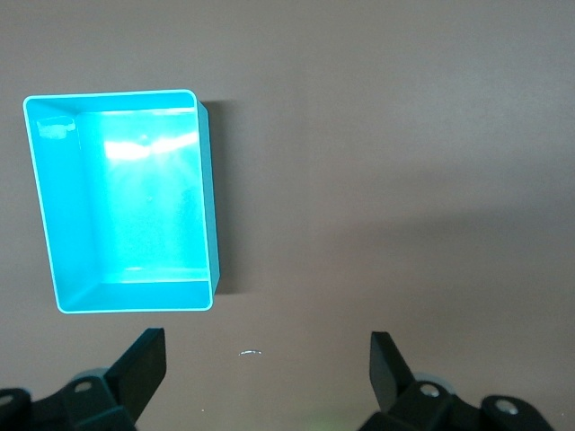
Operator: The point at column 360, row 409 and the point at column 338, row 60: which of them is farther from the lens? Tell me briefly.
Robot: I'd go with the point at column 360, row 409.
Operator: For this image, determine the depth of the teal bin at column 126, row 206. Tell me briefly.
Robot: Estimated at 23.8 inches.
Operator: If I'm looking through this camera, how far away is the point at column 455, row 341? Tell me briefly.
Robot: I'd estimate 25.5 inches.
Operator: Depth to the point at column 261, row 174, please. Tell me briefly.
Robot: 23.3 inches.
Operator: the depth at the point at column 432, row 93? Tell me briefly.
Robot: The camera is 22.3 inches from the point at column 432, row 93.
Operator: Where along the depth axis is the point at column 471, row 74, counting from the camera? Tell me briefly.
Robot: Estimated at 22.0 inches.
